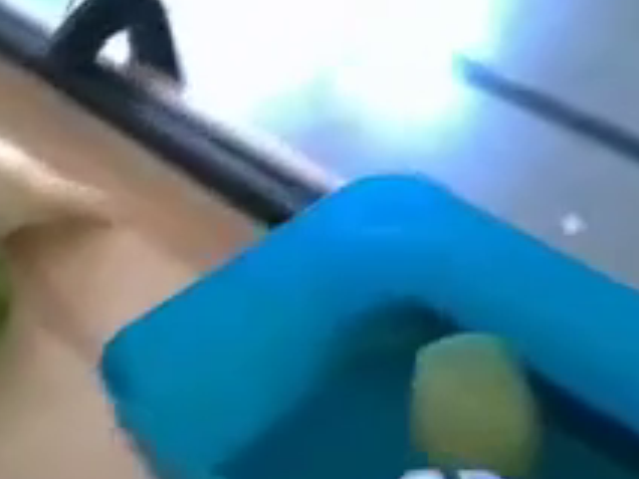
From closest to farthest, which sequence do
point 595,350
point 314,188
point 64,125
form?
point 595,350, point 314,188, point 64,125

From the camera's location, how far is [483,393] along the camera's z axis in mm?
282

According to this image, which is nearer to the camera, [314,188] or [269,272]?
[269,272]

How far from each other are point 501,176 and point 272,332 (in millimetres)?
1594

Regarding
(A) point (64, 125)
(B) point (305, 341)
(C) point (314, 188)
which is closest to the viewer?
(B) point (305, 341)

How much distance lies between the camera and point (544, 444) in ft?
1.026

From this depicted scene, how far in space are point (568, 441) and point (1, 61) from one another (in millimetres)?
363

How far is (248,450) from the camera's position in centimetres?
31.9

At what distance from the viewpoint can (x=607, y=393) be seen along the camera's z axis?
296 mm

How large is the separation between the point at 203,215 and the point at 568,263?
0.601ft

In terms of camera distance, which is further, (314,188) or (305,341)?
(314,188)

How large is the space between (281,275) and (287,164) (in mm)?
118

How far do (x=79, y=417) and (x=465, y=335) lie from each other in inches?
5.35

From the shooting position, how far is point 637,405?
28.9cm

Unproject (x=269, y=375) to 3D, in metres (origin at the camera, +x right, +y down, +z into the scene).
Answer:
(-0.016, 0.045, 0.319)

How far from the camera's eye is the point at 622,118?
199.7cm

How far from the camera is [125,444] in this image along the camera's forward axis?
0.326 metres

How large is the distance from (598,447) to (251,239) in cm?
16.8

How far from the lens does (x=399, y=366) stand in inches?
13.56

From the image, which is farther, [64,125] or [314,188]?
[64,125]

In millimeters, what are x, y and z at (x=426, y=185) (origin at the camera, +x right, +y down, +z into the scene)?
(35, -17, 316)

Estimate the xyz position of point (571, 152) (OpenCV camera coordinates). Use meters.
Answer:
(0.493, -0.166, 1.910)

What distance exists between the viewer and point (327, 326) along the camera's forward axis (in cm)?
33.1
